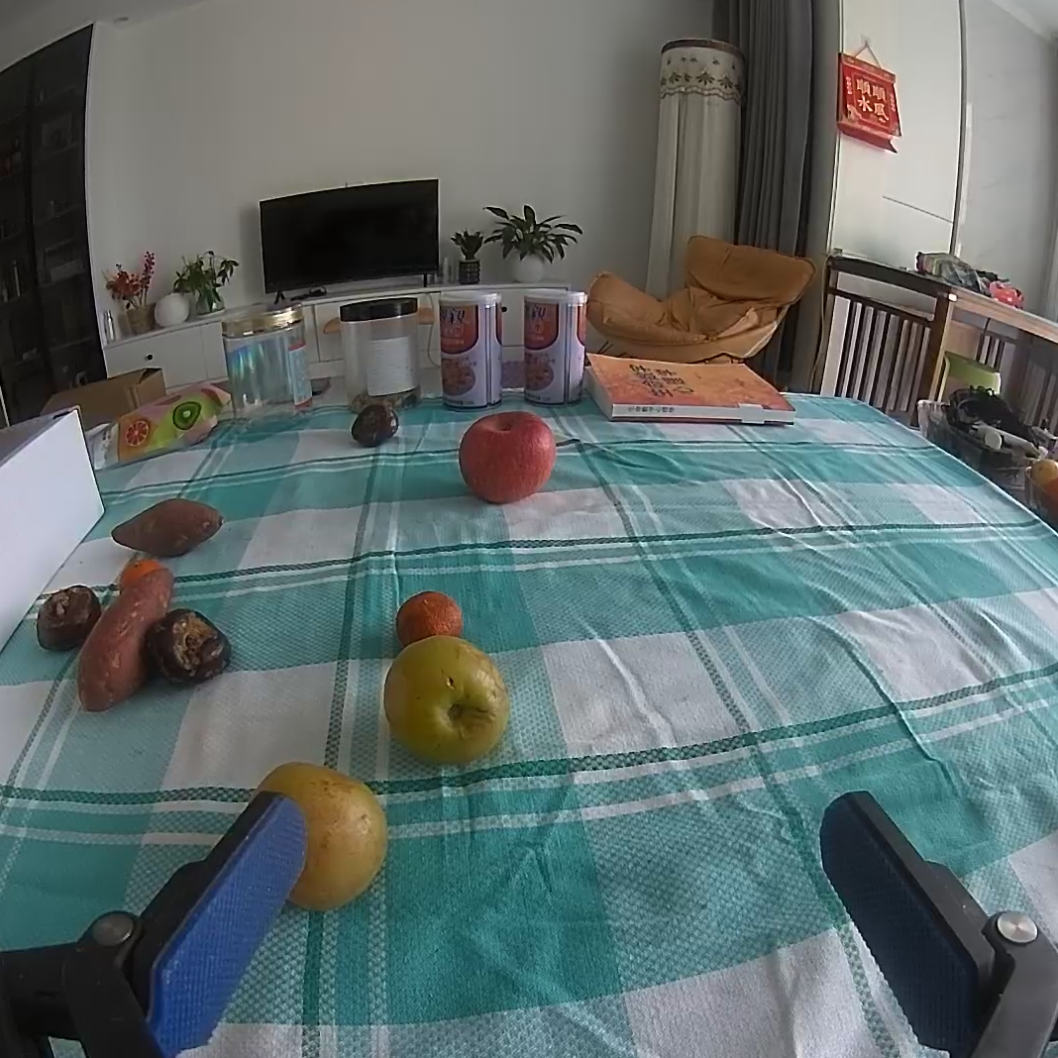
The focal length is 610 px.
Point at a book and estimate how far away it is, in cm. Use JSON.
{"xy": [630, 387], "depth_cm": 59.1}
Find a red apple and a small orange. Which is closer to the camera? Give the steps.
Red apple: at (509, 450), depth ≈ 39.6 cm
Small orange: at (432, 611), depth ≈ 28.2 cm
Comparison: 28.2 < 39.6
Closer: small orange
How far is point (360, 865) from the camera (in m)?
0.170
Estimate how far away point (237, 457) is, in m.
0.504
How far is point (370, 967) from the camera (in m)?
0.164
